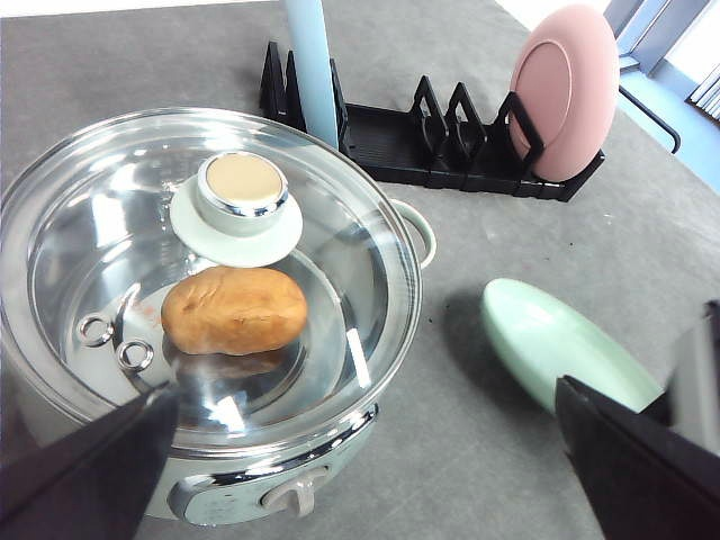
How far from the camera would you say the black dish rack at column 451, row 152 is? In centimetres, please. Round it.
64 centimetres.
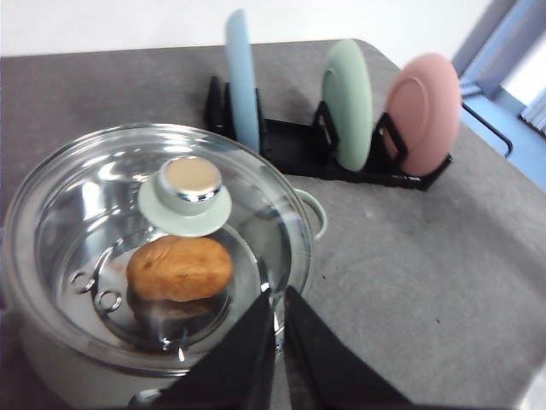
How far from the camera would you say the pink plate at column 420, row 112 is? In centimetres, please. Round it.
60 centimetres.
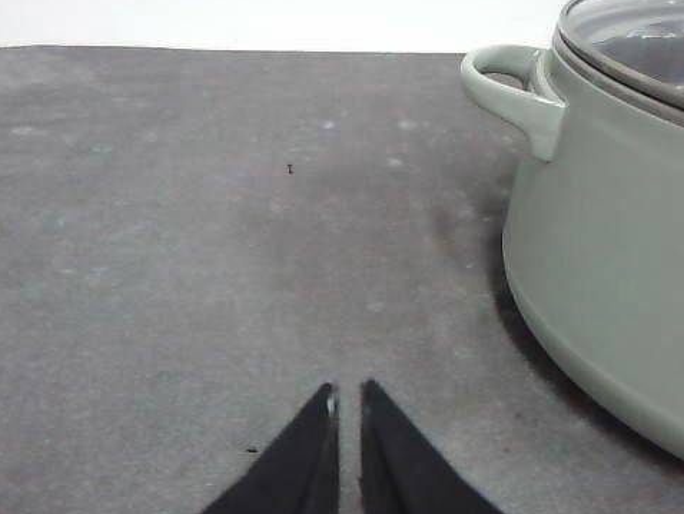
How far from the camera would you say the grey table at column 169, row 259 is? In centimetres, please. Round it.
37 centimetres.
